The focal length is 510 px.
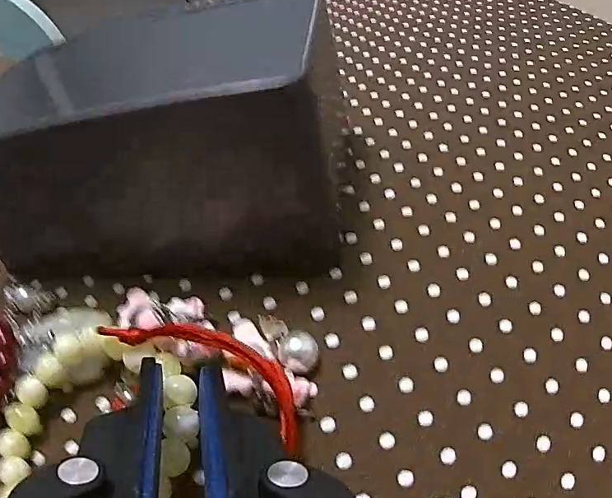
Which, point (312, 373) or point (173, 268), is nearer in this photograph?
point (312, 373)

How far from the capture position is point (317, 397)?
135 millimetres

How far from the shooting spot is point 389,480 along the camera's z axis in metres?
0.115

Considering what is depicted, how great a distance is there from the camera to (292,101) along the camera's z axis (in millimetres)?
127

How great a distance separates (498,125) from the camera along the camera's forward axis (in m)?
0.216

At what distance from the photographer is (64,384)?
14.0 centimetres

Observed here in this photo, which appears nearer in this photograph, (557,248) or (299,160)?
(299,160)

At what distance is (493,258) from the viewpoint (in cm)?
16.3

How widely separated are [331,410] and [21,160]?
126 millimetres

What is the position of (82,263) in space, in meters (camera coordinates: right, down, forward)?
(-0.085, 0.006, 0.183)

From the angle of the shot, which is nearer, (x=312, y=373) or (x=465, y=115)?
(x=312, y=373)

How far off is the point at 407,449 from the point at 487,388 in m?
0.028

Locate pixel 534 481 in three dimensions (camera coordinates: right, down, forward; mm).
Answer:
(60, 55, 107)

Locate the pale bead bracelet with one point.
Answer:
(179,425)

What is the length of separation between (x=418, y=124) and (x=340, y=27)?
0.144 meters

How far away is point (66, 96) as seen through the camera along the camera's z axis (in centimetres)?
15.1

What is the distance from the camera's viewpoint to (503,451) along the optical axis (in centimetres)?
11.5

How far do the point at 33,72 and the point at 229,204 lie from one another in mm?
119
